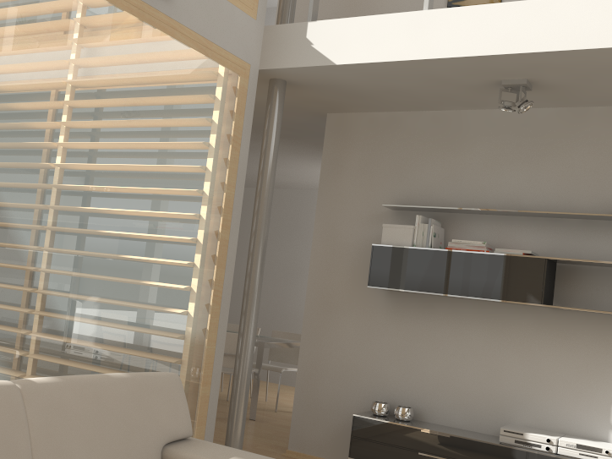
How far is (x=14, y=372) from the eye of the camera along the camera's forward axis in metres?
3.40

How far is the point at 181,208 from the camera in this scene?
4.39 metres

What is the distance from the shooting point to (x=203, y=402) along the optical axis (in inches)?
185

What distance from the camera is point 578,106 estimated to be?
200 inches

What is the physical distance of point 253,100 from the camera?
16.4 feet

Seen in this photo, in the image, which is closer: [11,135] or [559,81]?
[11,135]

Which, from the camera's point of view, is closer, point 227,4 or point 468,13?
point 468,13

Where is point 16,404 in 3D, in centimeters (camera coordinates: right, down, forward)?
(-94, 57, 240)

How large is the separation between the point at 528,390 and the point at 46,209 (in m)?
3.28

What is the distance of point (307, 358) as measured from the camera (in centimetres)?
579

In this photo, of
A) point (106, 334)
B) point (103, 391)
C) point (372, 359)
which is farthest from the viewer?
point (372, 359)

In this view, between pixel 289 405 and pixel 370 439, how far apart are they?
334cm

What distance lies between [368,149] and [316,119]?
0.68 meters

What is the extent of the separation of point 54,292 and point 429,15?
2.65m

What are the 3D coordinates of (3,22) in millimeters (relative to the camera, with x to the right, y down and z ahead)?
(-1323, -907, 3255)

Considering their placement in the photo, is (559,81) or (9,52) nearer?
(9,52)

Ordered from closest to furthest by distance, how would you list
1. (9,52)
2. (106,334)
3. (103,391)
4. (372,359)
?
1. (103,391)
2. (9,52)
3. (106,334)
4. (372,359)

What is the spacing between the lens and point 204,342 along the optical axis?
15.3 feet

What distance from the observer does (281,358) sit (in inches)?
328

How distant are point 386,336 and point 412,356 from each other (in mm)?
247

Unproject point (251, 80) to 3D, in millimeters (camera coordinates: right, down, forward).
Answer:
(-361, -980, 4953)

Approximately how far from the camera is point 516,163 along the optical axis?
522 cm

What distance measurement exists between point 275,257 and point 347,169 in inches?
189
